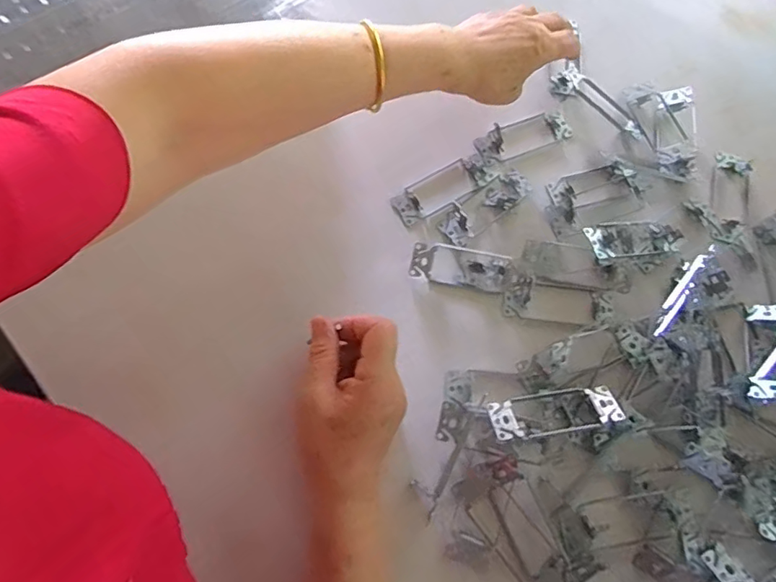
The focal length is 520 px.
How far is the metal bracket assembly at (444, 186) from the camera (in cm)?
52.1
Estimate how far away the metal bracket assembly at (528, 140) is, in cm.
54.9
